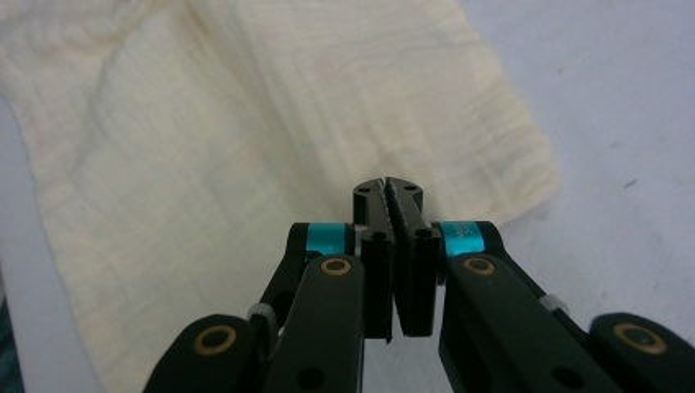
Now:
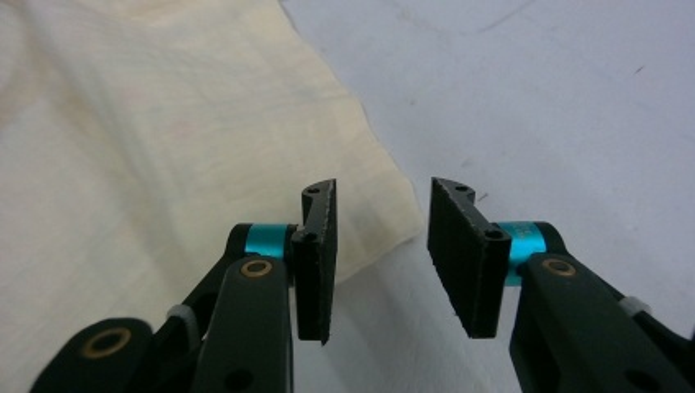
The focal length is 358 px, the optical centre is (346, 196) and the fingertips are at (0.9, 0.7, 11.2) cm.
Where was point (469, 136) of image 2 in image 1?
[622, 115]
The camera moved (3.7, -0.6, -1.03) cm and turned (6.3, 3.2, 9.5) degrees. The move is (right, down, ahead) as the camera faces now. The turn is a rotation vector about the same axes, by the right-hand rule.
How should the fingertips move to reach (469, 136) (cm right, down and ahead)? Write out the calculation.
In image 1: (622, 115)
Lens distortion: small
Corrected for the turn = (622, 115) rotated by (-6.3, -3.2, -9.5) degrees = (573, 118)
Shift in x = 573 − 469 = 104 px
Pixels from centre = 573 − 346 = 227 px
Depth = (focal length × move right − pixels from centre × move ahead) ÷ shift = (358 × 3.7 − 227 × (-1.03)) ÷ 104 = (1324.6 − (-233.81)) ÷ 104 = 1558.41 ÷ 104 = 15.0 cm
Right of the camera = (x − centre x) × depth ÷ focal length = (469 − 346) × 15.0 ÷ 358 = 5.2 cm
Down from the camera = (y − centre y) × depth ÷ focal length = (136 − 196) × 15.0 ÷ 358 = -2.5 cm
Offset = (right, down, depth) − fingertips = (5.2, -2.5, 15.0) − (0.9, 0.7, 11.2) = (4.3, -3.2, 3.8) cm
Between the fingers? no
